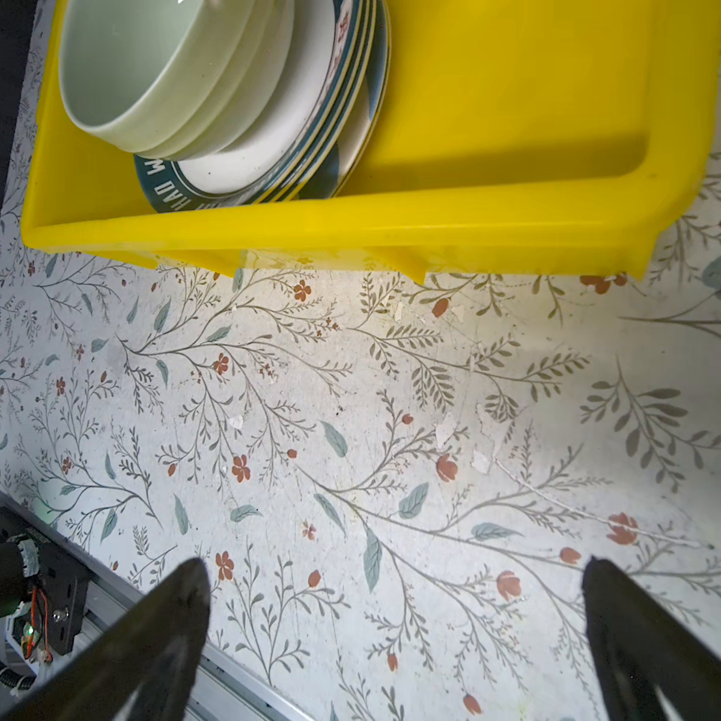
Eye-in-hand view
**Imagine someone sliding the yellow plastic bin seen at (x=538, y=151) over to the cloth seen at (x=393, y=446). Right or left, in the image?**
left

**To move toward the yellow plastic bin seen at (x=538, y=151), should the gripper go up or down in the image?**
up

